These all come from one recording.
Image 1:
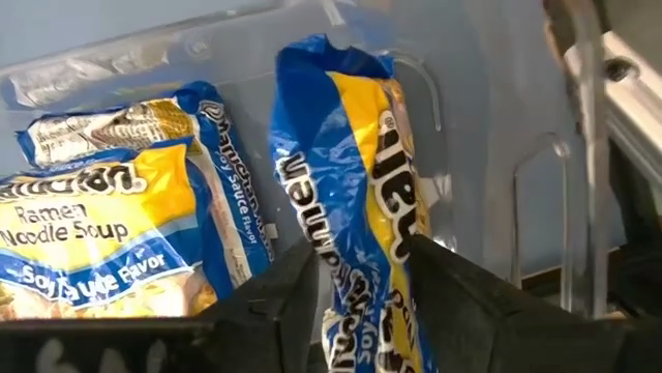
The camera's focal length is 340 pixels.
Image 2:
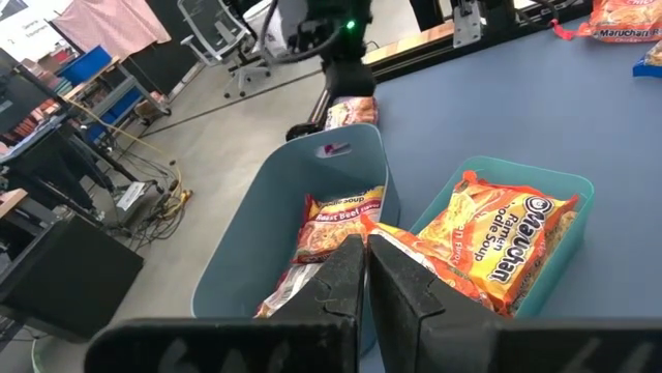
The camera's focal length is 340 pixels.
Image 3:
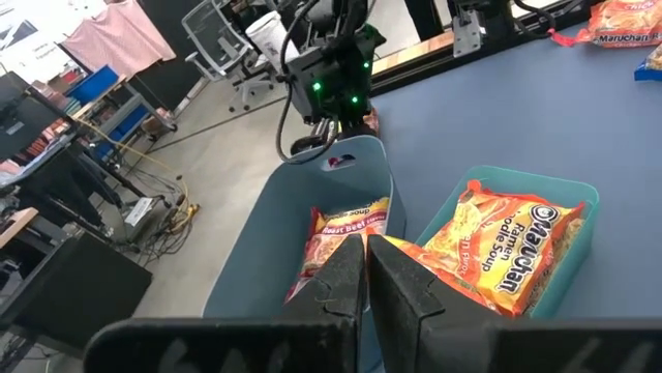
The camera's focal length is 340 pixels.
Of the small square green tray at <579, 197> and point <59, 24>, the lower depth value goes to the small square green tray at <579, 197>.
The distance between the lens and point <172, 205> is 315.8 centimetres.
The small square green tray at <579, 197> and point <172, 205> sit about 335.9 centimetres from each other.
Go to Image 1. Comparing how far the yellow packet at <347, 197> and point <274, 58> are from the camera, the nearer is the yellow packet at <347, 197>.
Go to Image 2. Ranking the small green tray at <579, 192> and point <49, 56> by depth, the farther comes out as point <49, 56>.
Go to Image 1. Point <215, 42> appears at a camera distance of 17.4 centimetres.
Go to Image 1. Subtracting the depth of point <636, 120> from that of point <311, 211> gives -4.3 centimetres.
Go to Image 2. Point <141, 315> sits 206.0 centimetres from the camera.
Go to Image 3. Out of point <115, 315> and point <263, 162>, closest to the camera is point <115, 315>.
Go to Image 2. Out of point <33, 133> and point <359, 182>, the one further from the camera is point <33, 133>.
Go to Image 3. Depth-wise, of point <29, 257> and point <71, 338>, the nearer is point <71, 338>.
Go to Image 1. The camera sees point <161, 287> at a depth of 13.6 centimetres.
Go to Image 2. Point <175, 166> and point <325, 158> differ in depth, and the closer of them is point <325, 158>.
